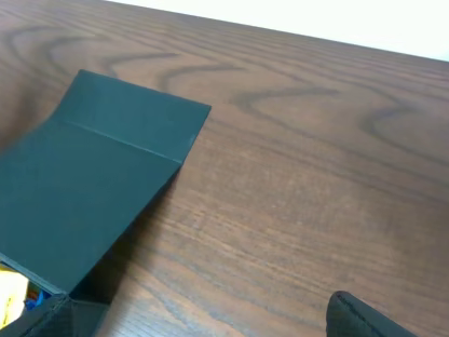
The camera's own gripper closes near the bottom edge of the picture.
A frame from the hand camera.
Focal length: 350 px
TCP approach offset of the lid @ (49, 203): 243 mm.
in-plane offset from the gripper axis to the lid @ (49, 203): 149 mm to the left / 85 mm down.
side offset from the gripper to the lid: 149 mm to the left.
